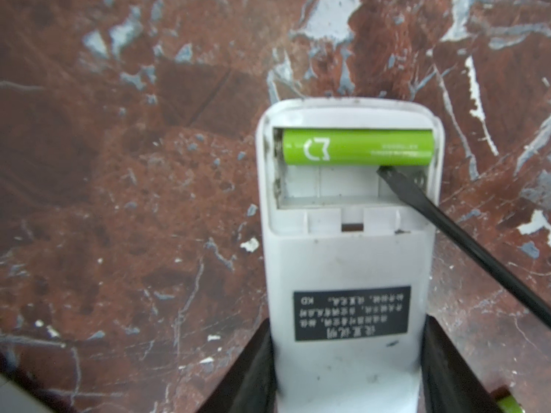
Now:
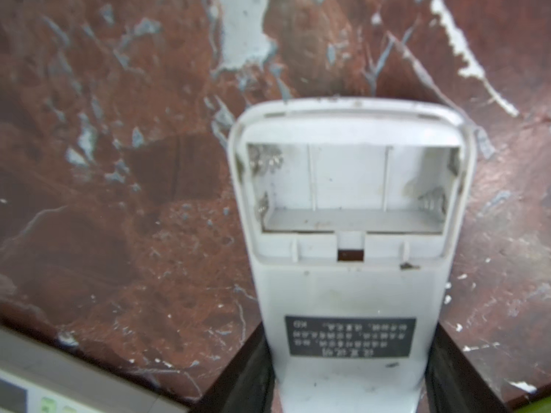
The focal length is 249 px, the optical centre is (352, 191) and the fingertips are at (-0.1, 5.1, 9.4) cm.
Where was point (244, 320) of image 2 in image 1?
[198, 284]
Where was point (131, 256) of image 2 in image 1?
[94, 172]
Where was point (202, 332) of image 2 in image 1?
[134, 290]
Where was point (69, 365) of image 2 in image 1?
out of view
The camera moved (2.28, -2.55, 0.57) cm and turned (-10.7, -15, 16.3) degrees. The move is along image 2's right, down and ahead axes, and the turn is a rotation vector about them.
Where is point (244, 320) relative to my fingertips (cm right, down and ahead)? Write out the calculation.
Match in image 1: (198, 284)
Lens distortion: small
With the camera's turn undone = (198, 284) rotated by (10.7, 15, -16.3) degrees = (303, 252)
Shift in y = 252 - 320 = -68 px
Pixels from centre = 252 - 191 = 61 px
Depth = (focal length * move down - pixels from centre * move ahead) / shift = (249 * (-2.55) - 61 * 0.57) / (-68) = (-634.95 - 34.77) / (-68) = -669.72 / (-68) = 9.8 cm
Right of the camera ~ -4.3 cm
Down from the camera ~ 4.8 cm
From the fingertips = (right, down, depth) - fingertips = (-4.3, 4.8, 9.8) - (-0.1, 5.1, 9.4) = (-4.2, -0.3, 0.4) cm
Between the fingers? maybe
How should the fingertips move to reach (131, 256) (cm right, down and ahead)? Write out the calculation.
Match in image 1: (94, 172)
Lens distortion: small
With the camera's turn undone = (94, 172) rotated by (10.7, 15, -16.3) degrees = (199, 185)
Shift in y = 185 - 256 = -71 px
Pixels from centre = 185 - 191 = -6 px
Depth = (focal length * move down - pixels from centre * move ahead) / shift = (249 * (-2.55) - (-6) * 0.57) / (-71) = (-634.95 - (-3.42)) / (-71) = -631.53 / (-71) = 8.9 cm
Right of the camera = (x - centre x) * depth / focal length = (131 - 352) * 8.9 / 249 = -7.9 cm
Down from the camera = (y - centre y) * depth / focal length = (256 - 191) * 8.9 / 249 = 2.3 cm
From the fingertips = (right, down, depth) - fingertips = (-7.9, 2.3, 8.9) - (-0.1, 5.1, 9.4) = (-7.8, -2.8, -0.5) cm
Between the fingers? no
